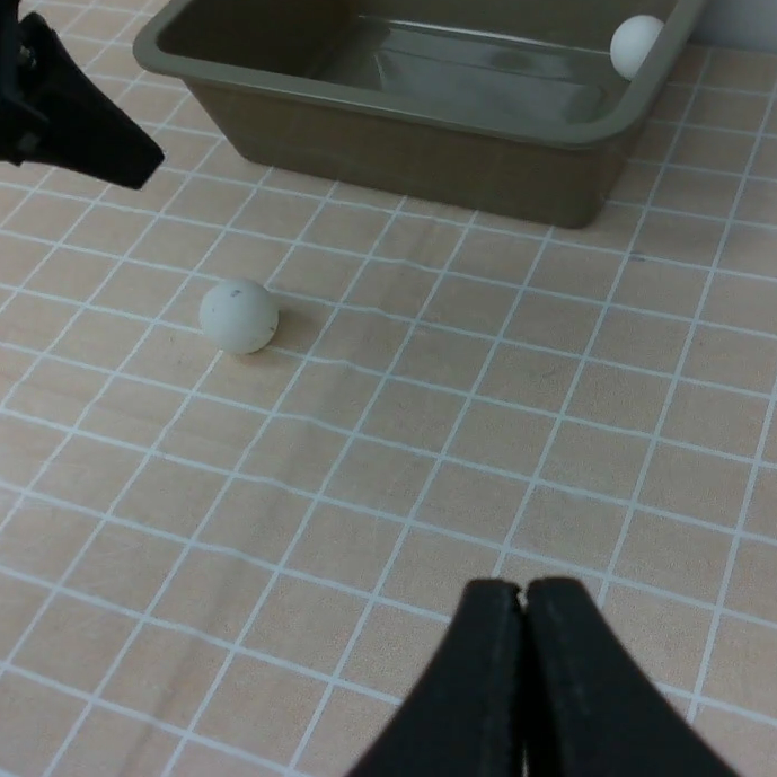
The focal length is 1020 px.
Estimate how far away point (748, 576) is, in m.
0.43
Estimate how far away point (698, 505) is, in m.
0.46
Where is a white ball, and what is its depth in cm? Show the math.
Pixel: (238, 316)
Edges: (212, 288), (267, 343)
Size in pixels = √((267 - 212)² + (343 - 288)²) = 78 px
True size ≈ 4.2 cm
Distance = focal length · true size / size in pixels = 1020 · 4.2 / 78 = 54.9 cm
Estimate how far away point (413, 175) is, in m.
0.59
